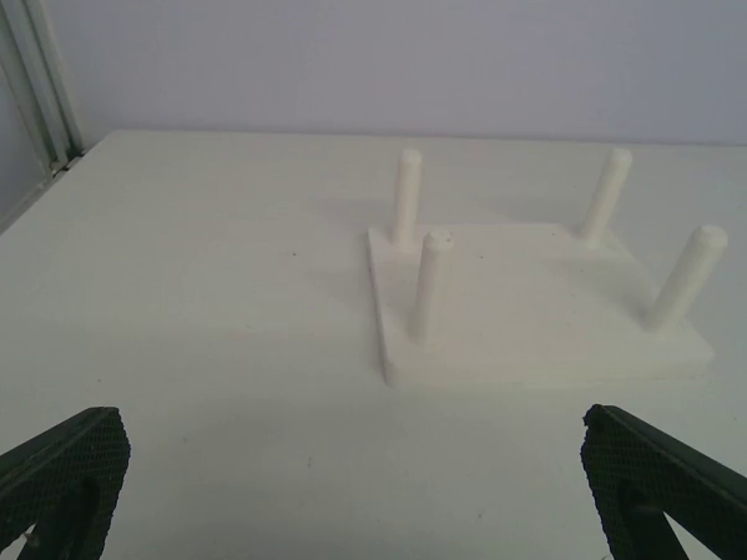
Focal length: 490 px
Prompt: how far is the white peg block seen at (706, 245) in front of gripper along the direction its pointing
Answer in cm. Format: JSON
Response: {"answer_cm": 12}

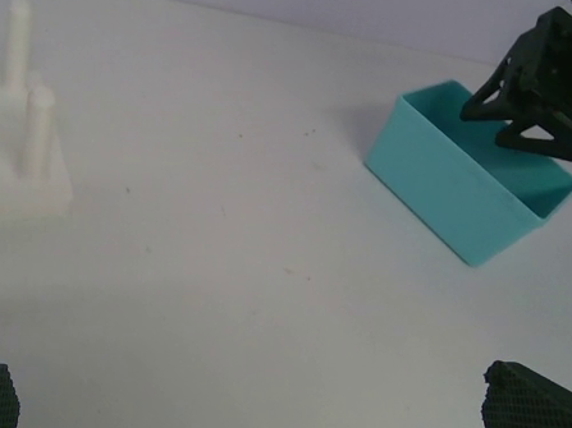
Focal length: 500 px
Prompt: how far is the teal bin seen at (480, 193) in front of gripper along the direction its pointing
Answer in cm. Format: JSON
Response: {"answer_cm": 28}

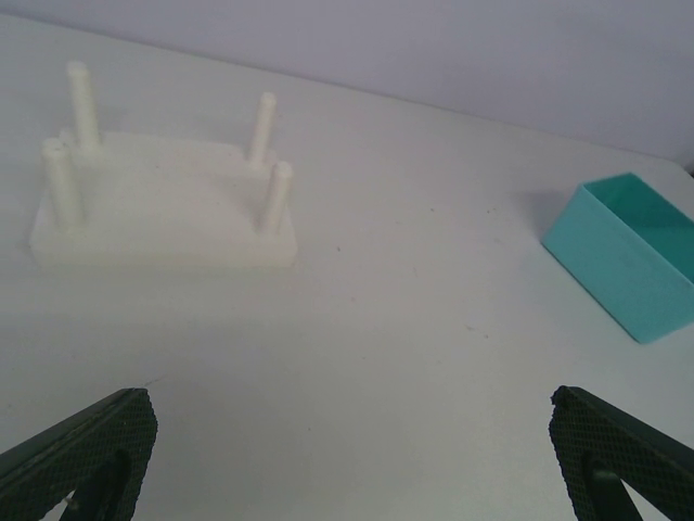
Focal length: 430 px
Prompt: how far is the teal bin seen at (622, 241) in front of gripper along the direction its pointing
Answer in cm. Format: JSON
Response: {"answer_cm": 26}

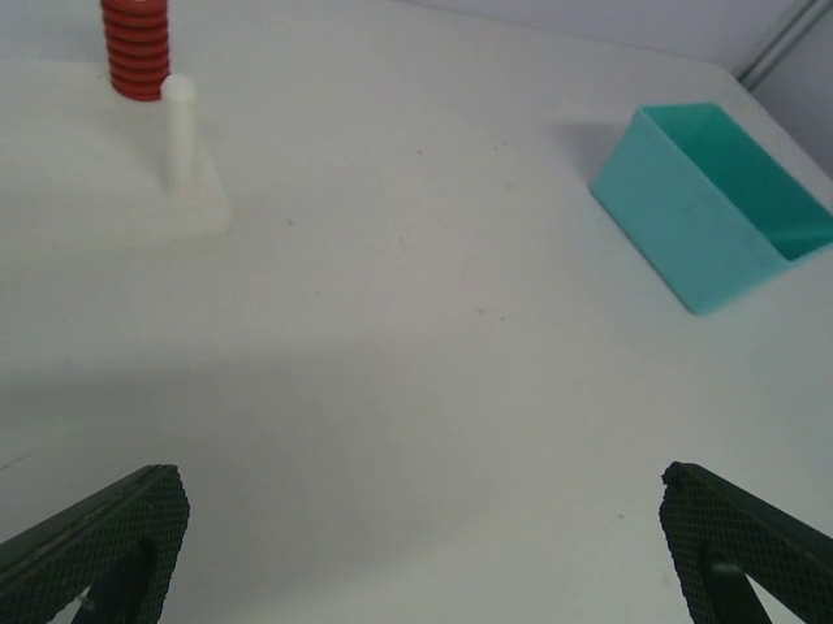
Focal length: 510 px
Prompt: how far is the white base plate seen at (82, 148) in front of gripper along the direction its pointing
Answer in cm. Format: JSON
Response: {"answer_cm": 18}

